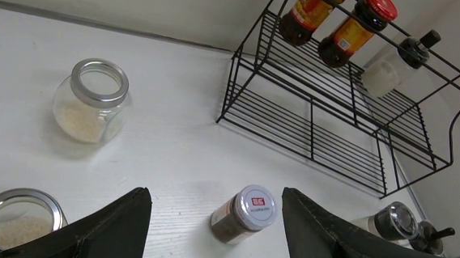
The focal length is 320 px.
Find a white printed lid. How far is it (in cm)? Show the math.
Position in the image: (255, 206)
Edges: (245, 187), (265, 226)
Span in the image = sqrt((265 - 245)^2 + (226 - 187)^2) = 44 px
Real span: about 5.9 cm
Depth = focal length * real span / span in the image = 320 * 5.9 / 44 = 42.9 cm
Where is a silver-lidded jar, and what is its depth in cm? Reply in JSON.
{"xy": [19, 215], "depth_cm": 37.2}
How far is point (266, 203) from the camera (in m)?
0.437
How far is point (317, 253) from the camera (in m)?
0.092
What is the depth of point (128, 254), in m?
0.115
